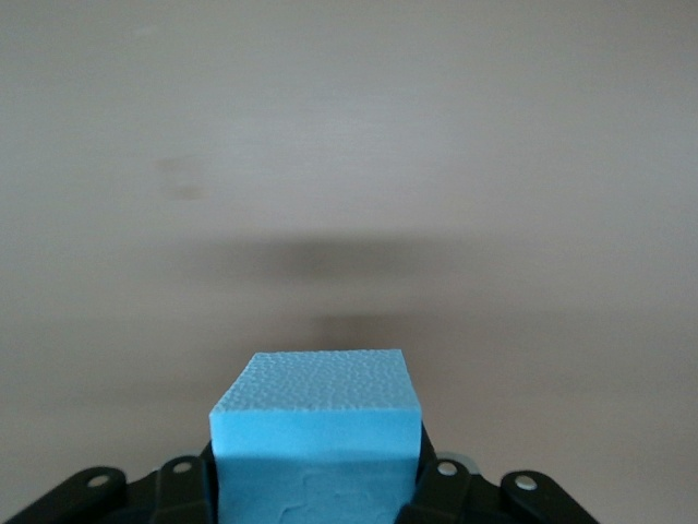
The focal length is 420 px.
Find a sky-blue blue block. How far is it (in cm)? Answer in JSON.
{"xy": [316, 430], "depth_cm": 12.4}
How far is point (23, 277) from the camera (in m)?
0.29
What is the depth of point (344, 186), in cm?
29.1
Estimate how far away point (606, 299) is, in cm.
31.5
